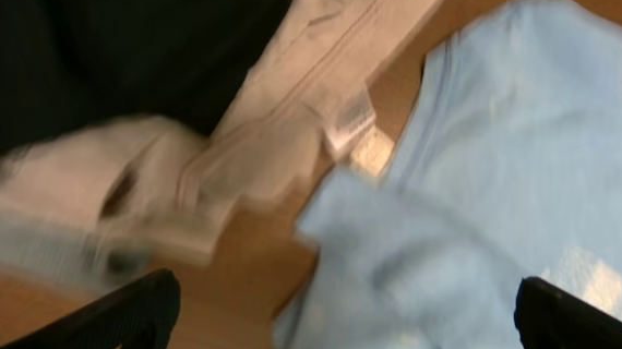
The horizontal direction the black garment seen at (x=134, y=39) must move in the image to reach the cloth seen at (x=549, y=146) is right.
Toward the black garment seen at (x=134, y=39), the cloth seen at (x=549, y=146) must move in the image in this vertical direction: up.
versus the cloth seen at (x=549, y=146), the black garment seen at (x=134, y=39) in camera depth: closer
